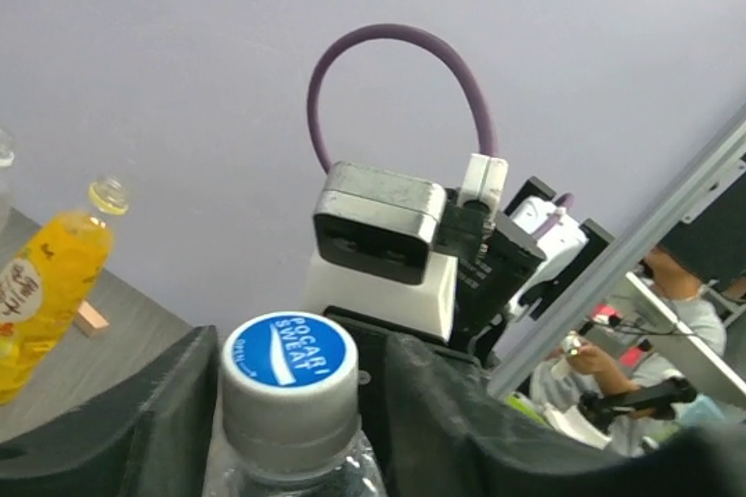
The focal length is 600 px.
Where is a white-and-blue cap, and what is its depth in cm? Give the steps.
Location: (287, 355)
Opposite edges: (286, 312), (292, 472)
Size in the image = √((292 − 286)² + (472 − 312)²) = 160 px
Real size ≈ 3.5 cm
Depth = focal length × real size / size in the image = 600 × 3.5 / 160 = 13.1 cm
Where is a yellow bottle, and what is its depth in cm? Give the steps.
Location: (14, 328)
Opposite edges: (5, 266), (74, 313)
Size in the image = √((74 − 5)² + (313 − 266)²) = 83 px
Real size ≈ 6.1 cm
Depth = focal length × real size / size in the image = 600 × 6.1 / 83 = 44.1 cm
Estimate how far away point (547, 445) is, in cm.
7.4
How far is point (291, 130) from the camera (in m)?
0.747
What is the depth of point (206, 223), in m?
0.788
